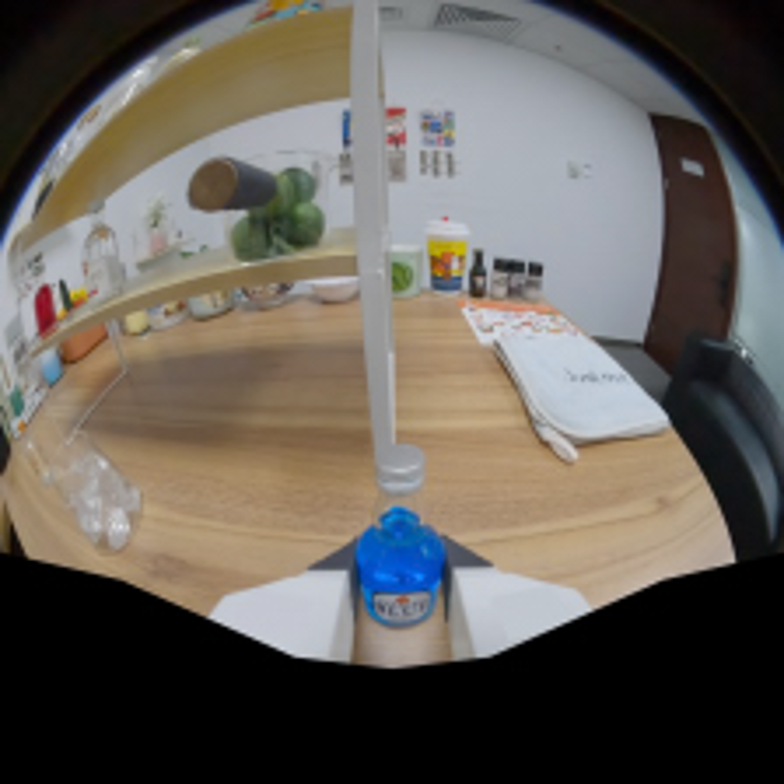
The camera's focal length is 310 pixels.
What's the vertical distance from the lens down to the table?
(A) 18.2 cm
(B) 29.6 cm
(A)
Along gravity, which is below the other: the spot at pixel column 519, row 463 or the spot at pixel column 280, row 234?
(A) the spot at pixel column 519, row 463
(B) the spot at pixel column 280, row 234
(A)
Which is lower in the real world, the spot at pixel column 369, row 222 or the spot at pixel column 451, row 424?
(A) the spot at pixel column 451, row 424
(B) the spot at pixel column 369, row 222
(A)
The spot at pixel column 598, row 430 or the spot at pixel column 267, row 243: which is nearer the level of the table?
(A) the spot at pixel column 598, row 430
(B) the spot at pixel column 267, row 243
(A)
